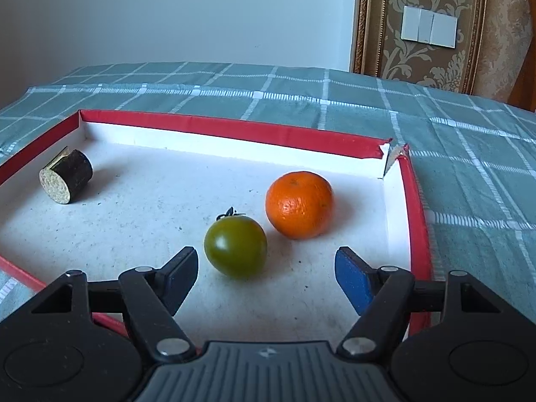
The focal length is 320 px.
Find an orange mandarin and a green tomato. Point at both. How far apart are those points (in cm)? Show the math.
Orange mandarin: pixel (299, 204), depth: about 18.6 cm
Green tomato: pixel (235, 245), depth: about 16.3 cm
Difference in the image plane: about 4.1 cm
Depth difference = 18.6 - 16.3 = 2.3 cm
Straight-line distance = sqrt(difference in the image plane^2 + depth difference^2) = sqrt(4.1^2 + 2.3^2) = 4.7 cm
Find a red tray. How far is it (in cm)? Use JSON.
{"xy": [415, 200], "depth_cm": 19.0}
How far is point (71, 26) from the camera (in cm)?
69.3
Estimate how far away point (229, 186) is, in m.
0.25
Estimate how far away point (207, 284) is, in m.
0.17
